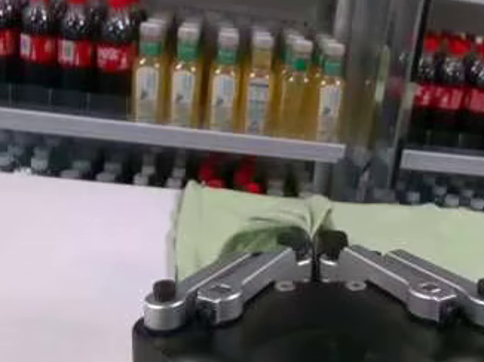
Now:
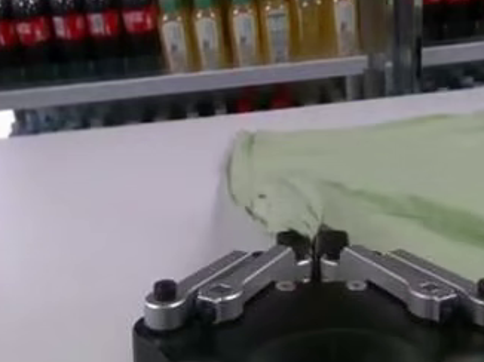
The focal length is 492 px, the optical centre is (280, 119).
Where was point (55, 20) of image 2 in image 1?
[22, 37]
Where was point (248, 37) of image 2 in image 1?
[225, 100]
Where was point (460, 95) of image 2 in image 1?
[449, 219]
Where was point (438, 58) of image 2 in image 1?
[417, 163]
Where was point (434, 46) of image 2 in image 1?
[415, 150]
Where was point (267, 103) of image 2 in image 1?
[231, 174]
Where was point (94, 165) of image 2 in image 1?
[8, 224]
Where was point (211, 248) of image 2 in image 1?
out of view
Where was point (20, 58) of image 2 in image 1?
out of view
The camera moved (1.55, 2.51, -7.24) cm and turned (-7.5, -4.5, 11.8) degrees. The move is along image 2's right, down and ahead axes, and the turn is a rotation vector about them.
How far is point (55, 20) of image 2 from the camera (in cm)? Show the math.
Same point in image 1: (22, 37)
Lens distortion: small
Corrected for the turn = (22, 37) rotated by (7.5, 4.5, -11.8) degrees = (46, 25)
Disparity in x = 46 - 55 = -9 px, too small to triangulate
Estimated depth ~ 98.4 cm
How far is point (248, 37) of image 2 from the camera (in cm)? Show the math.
Same point in image 1: (225, 100)
Lens distortion: small
Corrected for the turn = (225, 100) rotated by (7.5, 4.5, -11.8) degrees = (254, 43)
Disparity in x = 254 - 248 = 6 px, too small to triangulate
Estimated depth ~ 103.2 cm
